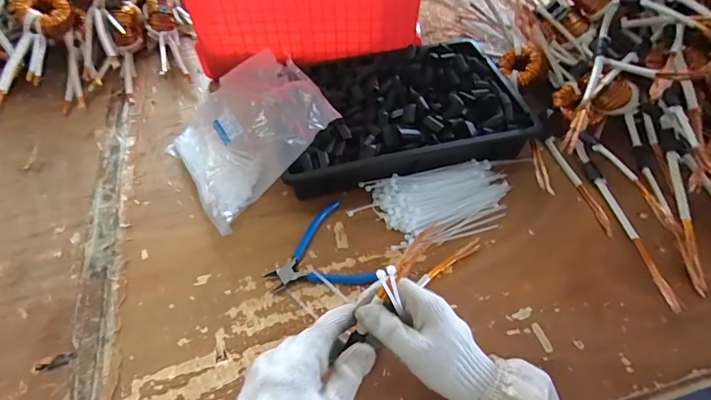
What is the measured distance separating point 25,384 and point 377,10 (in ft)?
2.166

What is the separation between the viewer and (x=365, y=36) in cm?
68.8

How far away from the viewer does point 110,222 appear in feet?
1.835

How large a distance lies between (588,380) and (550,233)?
18.3 cm

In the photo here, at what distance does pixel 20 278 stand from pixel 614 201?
30.19 inches

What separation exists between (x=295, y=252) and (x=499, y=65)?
17.75 inches

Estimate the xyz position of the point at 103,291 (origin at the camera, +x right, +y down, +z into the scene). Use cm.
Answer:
(-30.2, 11.0, 49.5)

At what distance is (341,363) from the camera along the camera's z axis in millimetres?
346

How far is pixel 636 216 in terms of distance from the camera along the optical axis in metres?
0.563

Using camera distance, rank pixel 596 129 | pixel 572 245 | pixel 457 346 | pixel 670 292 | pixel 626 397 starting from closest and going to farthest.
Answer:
1. pixel 457 346
2. pixel 626 397
3. pixel 670 292
4. pixel 572 245
5. pixel 596 129

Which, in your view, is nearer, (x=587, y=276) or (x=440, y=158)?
(x=587, y=276)

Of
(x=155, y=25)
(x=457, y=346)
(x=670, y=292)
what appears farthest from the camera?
(x=155, y=25)

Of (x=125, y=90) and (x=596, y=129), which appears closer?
(x=596, y=129)

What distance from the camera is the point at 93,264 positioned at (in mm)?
518

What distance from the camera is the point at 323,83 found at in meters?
0.652

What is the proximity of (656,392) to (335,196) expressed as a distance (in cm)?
42.2

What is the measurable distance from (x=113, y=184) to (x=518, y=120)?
0.591 metres

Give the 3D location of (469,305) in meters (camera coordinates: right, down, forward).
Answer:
(0.133, 0.123, 0.487)

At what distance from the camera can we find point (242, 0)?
63.6 centimetres

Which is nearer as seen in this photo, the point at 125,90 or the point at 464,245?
the point at 464,245

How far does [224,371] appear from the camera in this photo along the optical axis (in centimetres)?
44.2

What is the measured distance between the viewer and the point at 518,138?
1.900 feet

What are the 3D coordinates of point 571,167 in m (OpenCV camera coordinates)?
(0.316, -0.048, 0.609)
